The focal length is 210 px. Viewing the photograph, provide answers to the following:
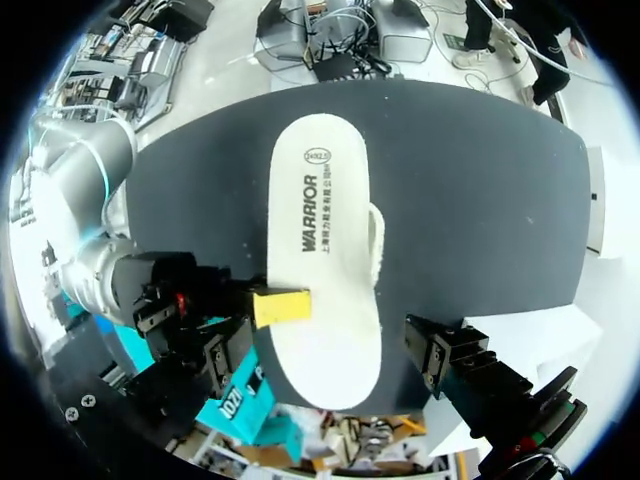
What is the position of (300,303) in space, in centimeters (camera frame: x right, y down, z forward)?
(-1.7, 3.8, 13.7)

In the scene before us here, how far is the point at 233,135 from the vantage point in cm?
29.2

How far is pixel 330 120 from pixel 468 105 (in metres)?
0.261

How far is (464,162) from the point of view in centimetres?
23.7

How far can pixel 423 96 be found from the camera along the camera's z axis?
0.224 m

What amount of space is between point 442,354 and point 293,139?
0.146m

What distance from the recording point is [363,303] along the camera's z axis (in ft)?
0.461

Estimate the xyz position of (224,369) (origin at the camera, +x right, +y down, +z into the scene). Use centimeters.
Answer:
(-4.2, 5.1, 6.9)

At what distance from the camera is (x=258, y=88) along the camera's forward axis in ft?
3.030

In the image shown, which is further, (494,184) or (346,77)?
(346,77)

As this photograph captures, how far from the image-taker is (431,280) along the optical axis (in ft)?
0.945

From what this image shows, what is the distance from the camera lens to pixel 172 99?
1.035 m

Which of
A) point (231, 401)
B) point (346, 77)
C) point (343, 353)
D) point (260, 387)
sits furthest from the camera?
point (346, 77)

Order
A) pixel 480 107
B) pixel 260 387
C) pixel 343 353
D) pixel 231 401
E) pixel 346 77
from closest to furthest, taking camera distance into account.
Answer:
pixel 343 353 < pixel 480 107 < pixel 231 401 < pixel 260 387 < pixel 346 77

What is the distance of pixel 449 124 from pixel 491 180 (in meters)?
0.103

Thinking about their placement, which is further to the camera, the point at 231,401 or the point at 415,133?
the point at 231,401

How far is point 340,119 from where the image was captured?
4.86 inches

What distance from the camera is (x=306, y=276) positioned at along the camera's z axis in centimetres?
14.1

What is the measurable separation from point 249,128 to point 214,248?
22.0 cm

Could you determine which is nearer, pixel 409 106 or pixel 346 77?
pixel 409 106

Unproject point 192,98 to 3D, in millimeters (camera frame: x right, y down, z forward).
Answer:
(-961, -1060, 1010)

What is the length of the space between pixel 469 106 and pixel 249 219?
39.3cm

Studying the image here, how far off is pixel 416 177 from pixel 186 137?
42.1cm
